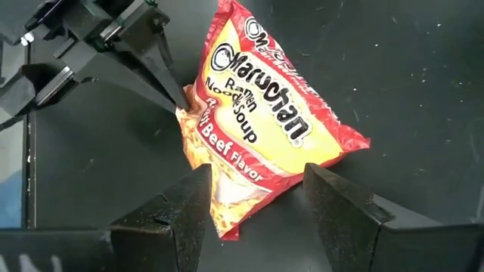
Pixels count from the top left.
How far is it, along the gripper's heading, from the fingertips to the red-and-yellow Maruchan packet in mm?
52 mm.

